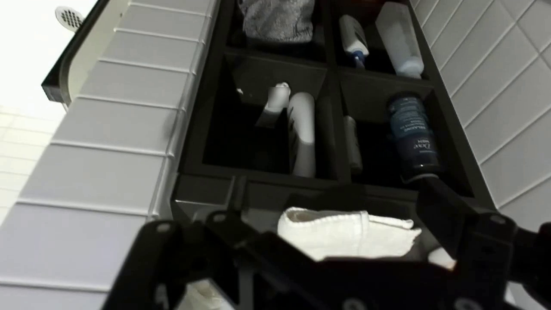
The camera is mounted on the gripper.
### Can you tell me whether the white folded cloth at column 349, row 236 or the surface at column 247, row 40 is closer to the camera?
white folded cloth at column 349, row 236

### How much is the distance from the white folded cloth at column 349, row 236 to the surface at column 247, row 40 (metres)? Just the number.
0.486

### In terms of distance to the camera, which is greater: the surface at column 460, row 81 or the surface at column 31, row 225?
surface at column 460, row 81

### Which is closer: the surface at column 337, row 70, the surface at column 430, row 205?
surface at column 430, row 205

### Compute the depth of the surface at column 109, row 211 in camera coordinates. Answer in metres. Just the number.
0.321

### 0.56 m: is the surface at column 98, row 103 farther than that from the camera? Reply YES or NO.
NO

